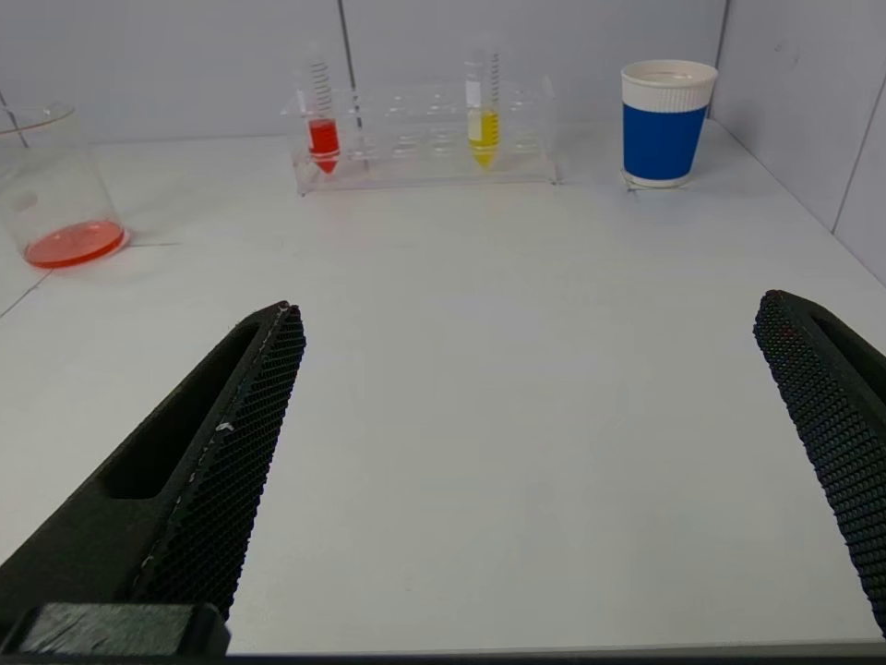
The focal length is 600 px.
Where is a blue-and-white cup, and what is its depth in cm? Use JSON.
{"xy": [661, 155], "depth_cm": 50.6}
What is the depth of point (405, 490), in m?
0.274
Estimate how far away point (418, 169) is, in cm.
55.8
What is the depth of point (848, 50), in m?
0.421
